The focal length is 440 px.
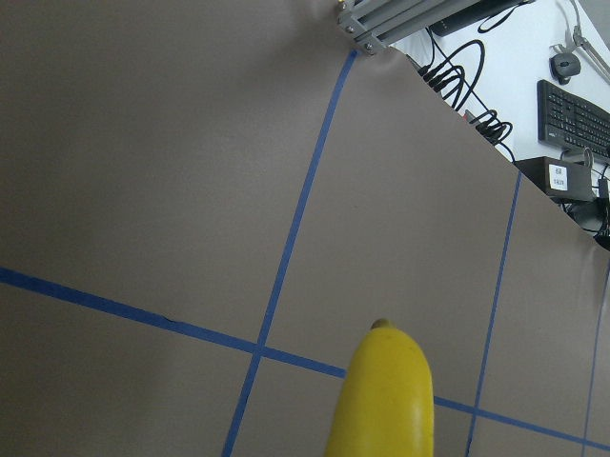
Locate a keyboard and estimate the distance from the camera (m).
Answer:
(576, 115), 1.113 m

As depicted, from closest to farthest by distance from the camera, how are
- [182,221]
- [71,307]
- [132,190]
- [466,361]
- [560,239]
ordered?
[71,307], [132,190], [182,221], [466,361], [560,239]

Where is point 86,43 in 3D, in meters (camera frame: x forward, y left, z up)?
(0.352, 0.175, 0.150)

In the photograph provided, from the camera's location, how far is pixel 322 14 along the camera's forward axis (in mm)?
499

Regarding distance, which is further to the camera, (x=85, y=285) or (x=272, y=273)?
(x=272, y=273)

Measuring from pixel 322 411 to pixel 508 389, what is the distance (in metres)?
0.383

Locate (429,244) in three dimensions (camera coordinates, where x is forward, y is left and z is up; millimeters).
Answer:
(599, -168, -19)

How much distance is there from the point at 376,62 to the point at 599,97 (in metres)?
1.065

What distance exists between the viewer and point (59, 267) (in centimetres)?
33.6

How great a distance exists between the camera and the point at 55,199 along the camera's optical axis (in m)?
0.336

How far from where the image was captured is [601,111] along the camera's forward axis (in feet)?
3.980

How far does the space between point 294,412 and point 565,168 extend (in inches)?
32.20

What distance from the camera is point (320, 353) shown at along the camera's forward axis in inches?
18.98

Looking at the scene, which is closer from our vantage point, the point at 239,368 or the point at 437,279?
the point at 239,368

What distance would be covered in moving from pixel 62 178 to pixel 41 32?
0.365 ft

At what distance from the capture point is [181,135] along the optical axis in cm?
39.7

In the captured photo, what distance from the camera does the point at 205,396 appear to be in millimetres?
401

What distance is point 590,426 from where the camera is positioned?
88.5 cm
